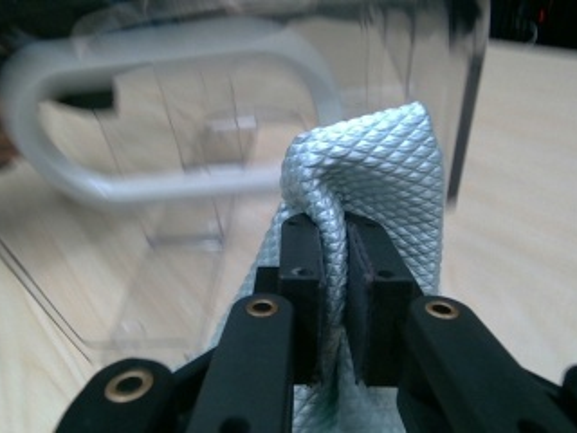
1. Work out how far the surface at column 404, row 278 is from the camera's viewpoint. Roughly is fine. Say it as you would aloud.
Seventy-two millimetres
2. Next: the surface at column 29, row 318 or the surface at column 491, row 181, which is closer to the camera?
The surface at column 29, row 318
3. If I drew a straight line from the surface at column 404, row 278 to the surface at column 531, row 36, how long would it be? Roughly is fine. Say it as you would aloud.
Two thousand nineteen millimetres
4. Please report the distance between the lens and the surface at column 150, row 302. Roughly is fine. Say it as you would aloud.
Two hundred six millimetres
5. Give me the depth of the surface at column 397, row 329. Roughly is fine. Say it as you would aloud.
Seventy-two millimetres
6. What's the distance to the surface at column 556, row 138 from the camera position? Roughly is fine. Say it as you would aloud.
Two hundred eighty-seven millimetres
